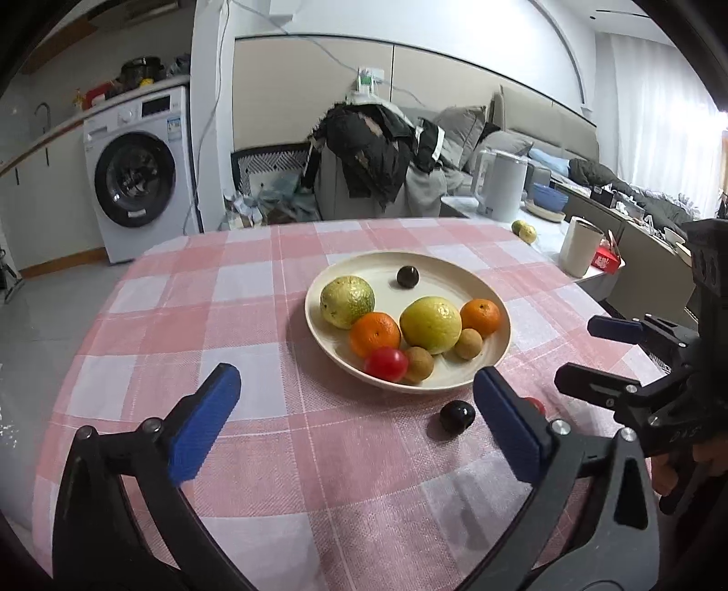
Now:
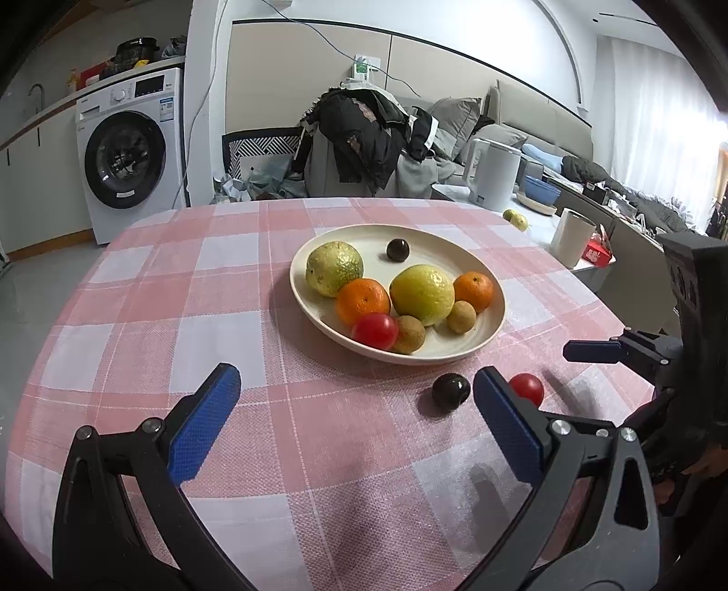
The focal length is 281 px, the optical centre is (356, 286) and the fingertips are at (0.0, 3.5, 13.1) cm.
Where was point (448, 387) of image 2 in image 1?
[454, 413]
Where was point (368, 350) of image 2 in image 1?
[380, 382]
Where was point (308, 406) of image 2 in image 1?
[326, 433]
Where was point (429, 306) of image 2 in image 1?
[436, 338]
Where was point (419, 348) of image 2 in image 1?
[428, 376]
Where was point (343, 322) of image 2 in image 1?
[356, 355]
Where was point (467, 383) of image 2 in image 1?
[472, 409]
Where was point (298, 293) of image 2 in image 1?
[313, 326]
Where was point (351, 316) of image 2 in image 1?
[364, 349]
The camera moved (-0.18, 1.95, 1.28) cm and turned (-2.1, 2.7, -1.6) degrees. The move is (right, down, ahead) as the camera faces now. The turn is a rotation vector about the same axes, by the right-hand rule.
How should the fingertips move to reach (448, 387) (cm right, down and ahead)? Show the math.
In image 1: (454, 413)
Lens distortion: too large to triangulate
Depth by eye ~ 16.9 cm
Right of the camera ~ 6.0 cm
Down from the camera ~ 6.6 cm
Offset = (right, down, depth) - fingertips = (6.0, 6.6, 16.9) - (0.0, 3.5, 13.1) = (6.0, 3.1, 3.8) cm
Between the fingers? no
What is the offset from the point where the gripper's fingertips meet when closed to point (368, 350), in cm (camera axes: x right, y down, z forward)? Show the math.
In image 1: (380, 382)
Lens distortion: too large to triangulate
Depth by eye ~ 17.9 cm
Right of the camera = (x - centre x) * depth / focal length = (368 - 356) * 17.9 / 281 = 0.8 cm
Down from the camera = (y - centre y) * depth / focal length = (350 - 286) * 17.9 / 281 = 4.1 cm
Offset = (right, down, depth) - fingertips = (0.8, 4.1, 17.9) - (0.0, 3.5, 13.1) = (0.8, 0.6, 4.8) cm
Between the fingers? no
